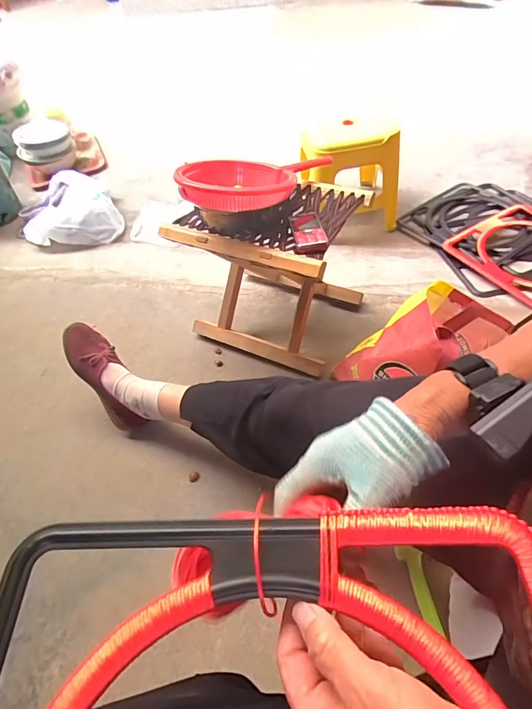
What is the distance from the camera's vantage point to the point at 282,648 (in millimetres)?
234

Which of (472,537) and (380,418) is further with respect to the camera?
(380,418)

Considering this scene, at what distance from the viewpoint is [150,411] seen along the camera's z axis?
762mm

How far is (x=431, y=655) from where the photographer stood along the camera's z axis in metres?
0.214

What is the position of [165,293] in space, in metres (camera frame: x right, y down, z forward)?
(-0.281, -0.172, 1.097)

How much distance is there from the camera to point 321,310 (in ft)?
3.326

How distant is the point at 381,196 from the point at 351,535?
1.082 meters

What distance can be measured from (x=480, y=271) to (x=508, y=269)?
75mm

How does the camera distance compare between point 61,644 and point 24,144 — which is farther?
point 24,144

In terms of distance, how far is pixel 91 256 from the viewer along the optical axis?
1231mm

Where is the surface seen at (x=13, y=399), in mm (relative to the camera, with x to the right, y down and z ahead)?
(-584, 104, 905)

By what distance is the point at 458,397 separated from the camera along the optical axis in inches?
11.48

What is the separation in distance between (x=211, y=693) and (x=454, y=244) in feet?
3.661

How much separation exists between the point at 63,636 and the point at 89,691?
0.543 m

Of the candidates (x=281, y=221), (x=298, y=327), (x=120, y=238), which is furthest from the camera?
(x=120, y=238)

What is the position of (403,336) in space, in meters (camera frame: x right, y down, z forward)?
(0.225, -0.030, 0.642)

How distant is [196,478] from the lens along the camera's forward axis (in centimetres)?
76.1

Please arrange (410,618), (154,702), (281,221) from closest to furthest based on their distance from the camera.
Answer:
(410,618), (154,702), (281,221)

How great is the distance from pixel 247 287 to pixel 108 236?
54.7cm

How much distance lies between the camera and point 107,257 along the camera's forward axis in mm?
1228

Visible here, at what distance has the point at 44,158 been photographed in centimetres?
154.4

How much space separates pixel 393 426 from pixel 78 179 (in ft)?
5.289

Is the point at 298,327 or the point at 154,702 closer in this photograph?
the point at 154,702
